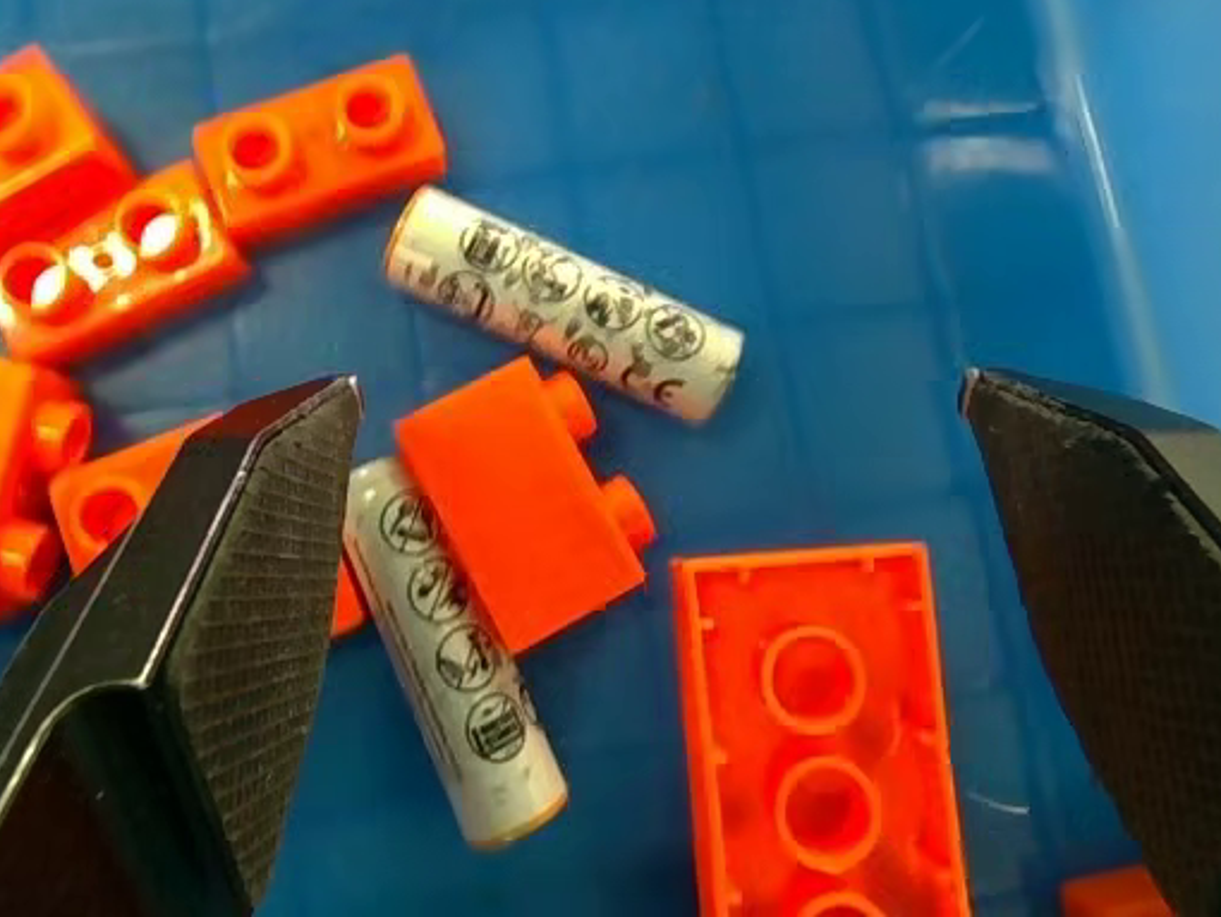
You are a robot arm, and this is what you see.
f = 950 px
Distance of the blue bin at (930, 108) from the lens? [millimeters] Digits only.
146
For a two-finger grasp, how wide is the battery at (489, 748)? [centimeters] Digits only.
1.3
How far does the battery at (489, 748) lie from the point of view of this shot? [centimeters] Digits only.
11.0
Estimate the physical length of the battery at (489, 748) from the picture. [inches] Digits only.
1.8
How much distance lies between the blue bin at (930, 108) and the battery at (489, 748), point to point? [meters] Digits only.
0.113
